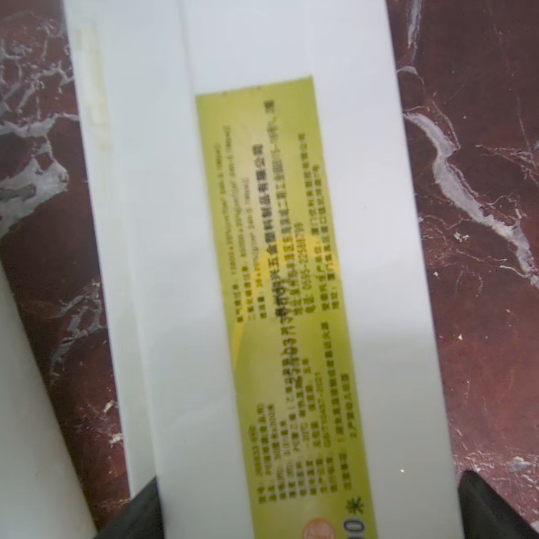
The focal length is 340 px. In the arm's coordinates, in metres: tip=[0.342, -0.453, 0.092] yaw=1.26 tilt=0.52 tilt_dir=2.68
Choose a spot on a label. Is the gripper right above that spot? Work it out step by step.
Label: pixel (303, 451)
Where the gripper would land: (314, 485)
Error right in the image ~ -0.004 m
Error up in the image ~ 0.013 m
Image right, in the arm's axes = (cos(yaw), sin(yaw)) = (cos(1.26), sin(1.26)) = (0.306, 0.952)
Image up, in the arm's axes = (-sin(yaw), cos(yaw)) = (-0.952, 0.306)
Move = error right * image right + error up * image up = -0.004 * (0.306, 0.952) + 0.013 * (-0.952, 0.306) = (-0.014, 0.000) m
Target = tip + move = (0.342, -0.453) + (-0.014, 0.000) = (0.328, -0.453) m
Length of the move = sqrt((-0.014)**2 + 0.000**2) = 0.014 m
Lined up (within 0.02 m)? 0.014 < 0.02, so yes
